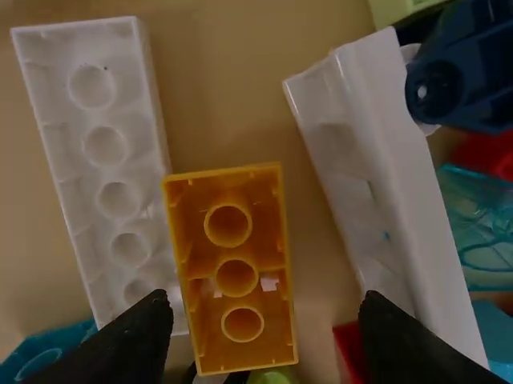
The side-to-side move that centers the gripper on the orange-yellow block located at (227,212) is 0.4 inches left.
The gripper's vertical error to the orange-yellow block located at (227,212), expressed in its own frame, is 1.1 inches up.
